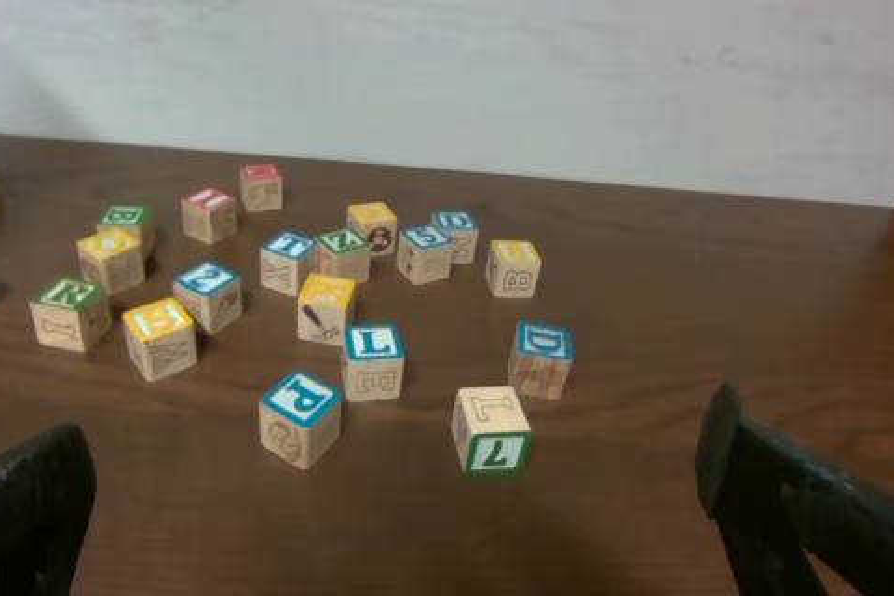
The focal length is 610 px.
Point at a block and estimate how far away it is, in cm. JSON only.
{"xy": [304, 401], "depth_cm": 28.6}
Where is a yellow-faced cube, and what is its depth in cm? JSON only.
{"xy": [159, 325], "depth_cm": 33.0}
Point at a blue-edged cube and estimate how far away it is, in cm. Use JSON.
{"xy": [373, 352], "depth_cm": 32.1}
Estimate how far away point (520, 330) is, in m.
0.35
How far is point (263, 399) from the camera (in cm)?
28.5
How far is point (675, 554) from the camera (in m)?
0.27
